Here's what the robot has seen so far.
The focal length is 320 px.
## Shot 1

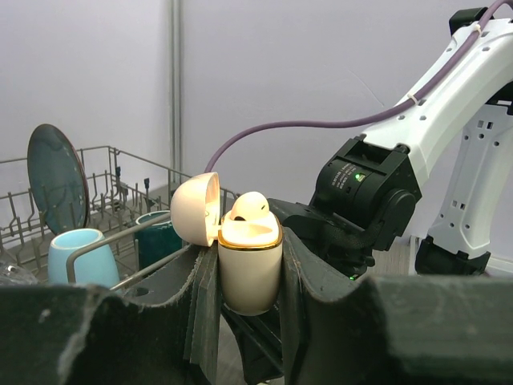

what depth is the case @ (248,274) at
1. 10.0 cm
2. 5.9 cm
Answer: 1
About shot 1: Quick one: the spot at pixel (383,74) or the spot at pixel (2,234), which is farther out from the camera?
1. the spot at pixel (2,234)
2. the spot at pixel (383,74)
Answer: 2
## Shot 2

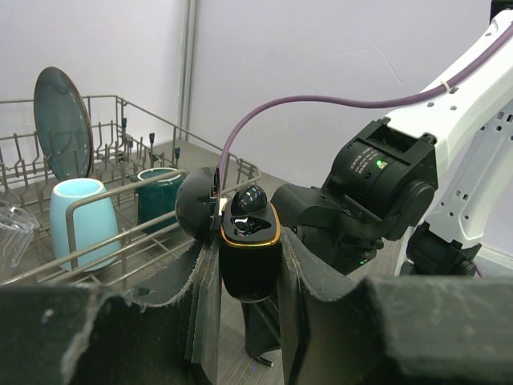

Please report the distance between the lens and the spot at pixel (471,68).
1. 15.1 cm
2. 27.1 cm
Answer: 2
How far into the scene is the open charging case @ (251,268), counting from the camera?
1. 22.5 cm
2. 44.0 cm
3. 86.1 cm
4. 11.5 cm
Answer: 4
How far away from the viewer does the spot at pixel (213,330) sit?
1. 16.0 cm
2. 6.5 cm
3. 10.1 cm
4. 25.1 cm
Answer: 3
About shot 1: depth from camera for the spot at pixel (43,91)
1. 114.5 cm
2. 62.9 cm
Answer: 2
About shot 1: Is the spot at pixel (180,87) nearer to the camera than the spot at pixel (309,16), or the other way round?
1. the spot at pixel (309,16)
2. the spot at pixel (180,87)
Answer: 1
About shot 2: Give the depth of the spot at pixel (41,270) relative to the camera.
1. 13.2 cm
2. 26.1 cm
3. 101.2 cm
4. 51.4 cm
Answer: 2
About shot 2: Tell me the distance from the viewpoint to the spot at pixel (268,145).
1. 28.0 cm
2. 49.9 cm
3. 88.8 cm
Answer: 3
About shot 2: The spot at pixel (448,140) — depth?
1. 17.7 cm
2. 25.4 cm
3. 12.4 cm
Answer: 2
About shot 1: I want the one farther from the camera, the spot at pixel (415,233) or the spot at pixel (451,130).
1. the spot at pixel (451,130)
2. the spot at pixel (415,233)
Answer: 2
